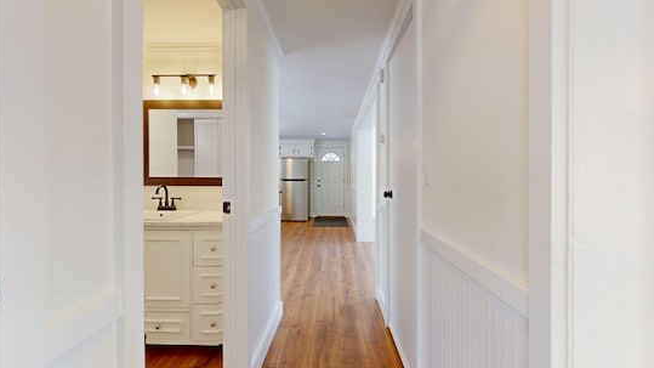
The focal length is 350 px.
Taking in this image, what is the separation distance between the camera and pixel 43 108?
54 cm

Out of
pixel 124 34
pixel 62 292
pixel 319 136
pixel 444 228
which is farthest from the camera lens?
pixel 319 136

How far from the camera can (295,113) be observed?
5590mm

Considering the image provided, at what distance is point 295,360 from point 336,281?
1.78 m

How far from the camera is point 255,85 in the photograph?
2.07m

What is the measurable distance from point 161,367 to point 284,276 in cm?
209

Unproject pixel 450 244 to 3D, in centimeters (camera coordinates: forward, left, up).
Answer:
(130, -46, -22)

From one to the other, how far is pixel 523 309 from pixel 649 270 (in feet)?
0.81

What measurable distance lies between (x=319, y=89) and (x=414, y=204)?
2.60 m

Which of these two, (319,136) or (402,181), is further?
(319,136)

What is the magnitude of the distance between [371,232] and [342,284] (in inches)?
106

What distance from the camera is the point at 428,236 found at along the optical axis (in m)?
1.55

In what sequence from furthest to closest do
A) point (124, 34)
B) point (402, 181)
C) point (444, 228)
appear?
point (402, 181) → point (444, 228) → point (124, 34)

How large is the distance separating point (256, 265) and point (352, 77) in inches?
90.3

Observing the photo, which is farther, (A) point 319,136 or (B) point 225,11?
(A) point 319,136

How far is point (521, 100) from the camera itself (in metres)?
0.84

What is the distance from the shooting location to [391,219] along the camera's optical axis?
271cm

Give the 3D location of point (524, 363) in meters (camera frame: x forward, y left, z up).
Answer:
(0.82, -0.46, -0.41)

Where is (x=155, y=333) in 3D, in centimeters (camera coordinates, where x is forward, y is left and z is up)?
(232, 112, -98)

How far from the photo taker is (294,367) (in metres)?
2.18

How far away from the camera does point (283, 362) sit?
2232mm

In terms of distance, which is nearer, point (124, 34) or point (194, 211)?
point (124, 34)

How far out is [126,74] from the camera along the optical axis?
73 cm
